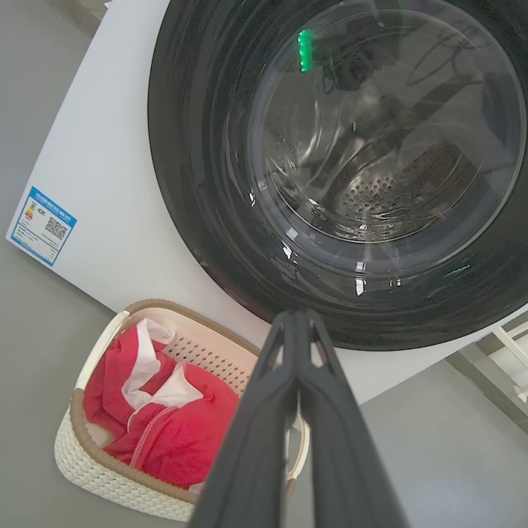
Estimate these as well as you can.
I'd like the distance from the camera to the cream basket. I need it in cm. Digits only.
=> 49.6
What is the Euclidean distance between the cream basket at pixel column 208, row 347 and the white washing machine at pixel column 381, row 162 (cm)? Digits only.
=> 33.5
How wide should I open the fingers to get around the tiny code sticker at pixel column 45, row 222 (cm)? Digits only.
=> 6.8
How much distance separates the camera from the white washing machine at pixel column 381, row 162 (cm)? Digits only.
=> 39.4
